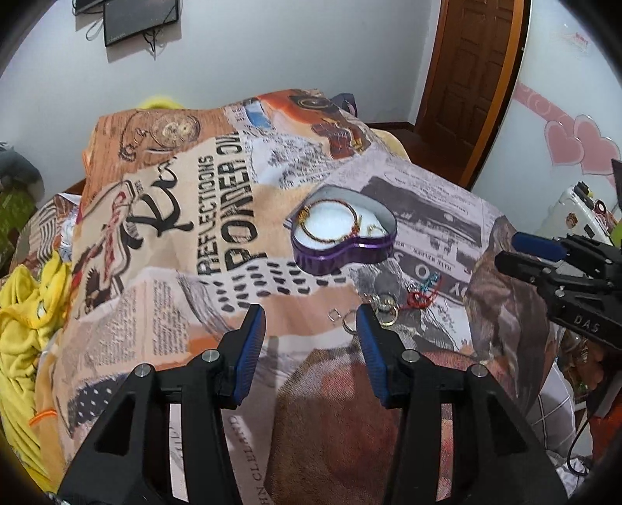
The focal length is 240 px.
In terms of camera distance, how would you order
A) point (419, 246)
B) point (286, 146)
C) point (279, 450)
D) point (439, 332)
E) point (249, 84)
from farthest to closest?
point (249, 84), point (286, 146), point (419, 246), point (439, 332), point (279, 450)

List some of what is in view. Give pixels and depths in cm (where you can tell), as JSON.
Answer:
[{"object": "purple heart-shaped tin", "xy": [344, 248], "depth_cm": 20.7}, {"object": "wooden door", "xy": [470, 74]}, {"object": "gold bangle", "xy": [331, 221]}, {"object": "printed blanket", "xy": [218, 217], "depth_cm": 24.9}]

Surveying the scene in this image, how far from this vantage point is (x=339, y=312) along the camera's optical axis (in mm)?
191

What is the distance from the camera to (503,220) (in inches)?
11.05

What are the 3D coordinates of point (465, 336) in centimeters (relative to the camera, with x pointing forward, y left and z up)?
(16.6, -13.2, -7.4)

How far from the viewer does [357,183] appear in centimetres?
31.2

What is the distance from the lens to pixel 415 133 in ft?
6.32

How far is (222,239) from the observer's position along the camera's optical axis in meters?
0.23

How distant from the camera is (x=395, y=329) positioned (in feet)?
0.58

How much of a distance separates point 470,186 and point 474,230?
3.675 feet

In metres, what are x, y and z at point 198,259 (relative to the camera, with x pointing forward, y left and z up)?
(0.213, 0.110, -0.008)

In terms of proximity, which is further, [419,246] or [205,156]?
[205,156]

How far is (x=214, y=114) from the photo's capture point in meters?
0.61

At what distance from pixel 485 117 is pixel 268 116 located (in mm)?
1654

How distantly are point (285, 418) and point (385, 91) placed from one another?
2.12 meters

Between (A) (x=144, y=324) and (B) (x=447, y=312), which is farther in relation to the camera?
(B) (x=447, y=312)

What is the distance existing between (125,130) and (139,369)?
0.62 m

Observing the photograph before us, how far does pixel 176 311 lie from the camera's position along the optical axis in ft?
0.51
